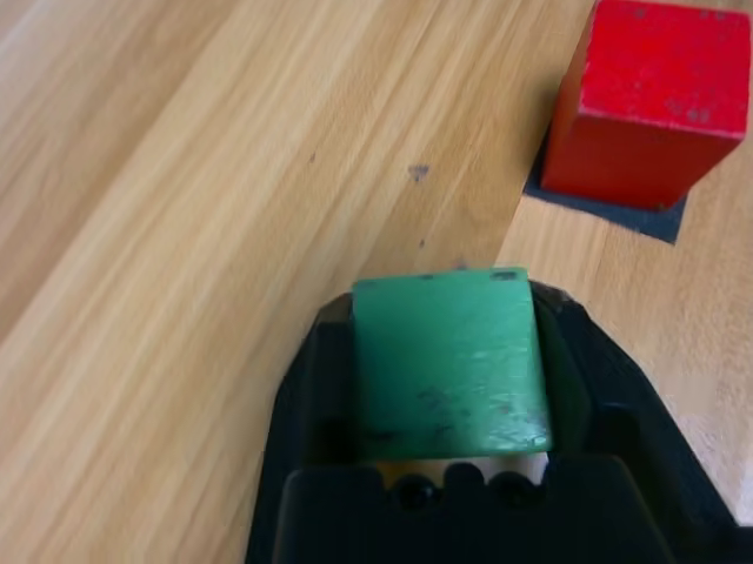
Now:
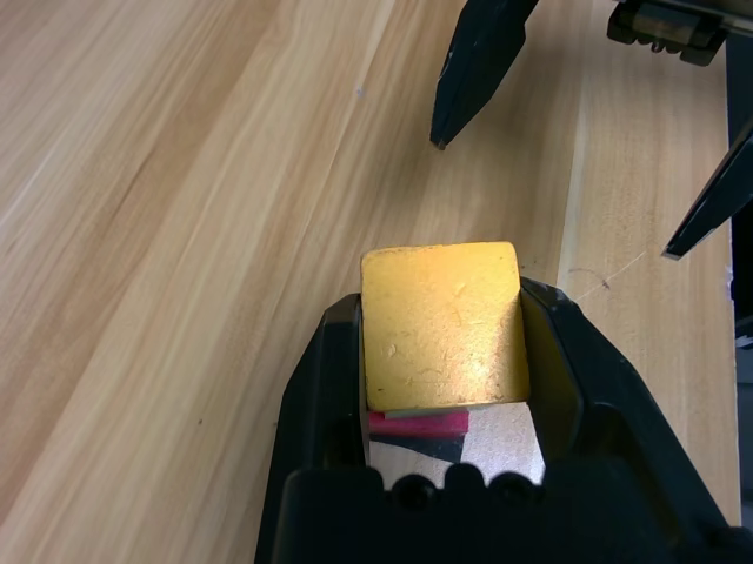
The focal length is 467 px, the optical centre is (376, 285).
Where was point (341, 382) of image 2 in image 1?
on the gripper
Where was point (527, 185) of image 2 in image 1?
out of view
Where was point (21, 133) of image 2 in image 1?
out of view
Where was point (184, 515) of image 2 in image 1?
[302, 270]
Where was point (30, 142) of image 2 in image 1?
out of view
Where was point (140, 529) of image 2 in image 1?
[247, 278]
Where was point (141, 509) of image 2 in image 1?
[250, 256]
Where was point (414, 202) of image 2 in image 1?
out of view
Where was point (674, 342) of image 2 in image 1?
out of view
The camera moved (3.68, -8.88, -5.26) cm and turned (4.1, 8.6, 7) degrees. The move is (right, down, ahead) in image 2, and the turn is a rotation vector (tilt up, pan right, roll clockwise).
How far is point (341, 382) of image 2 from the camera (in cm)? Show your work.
Same point in image 1: it moves with the camera, so can't triangulate
Depth by eye: about 9.3 cm
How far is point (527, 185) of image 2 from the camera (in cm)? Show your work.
Same point in image 1: out of view, so can't triangulate
Depth by eye: about 26.8 cm
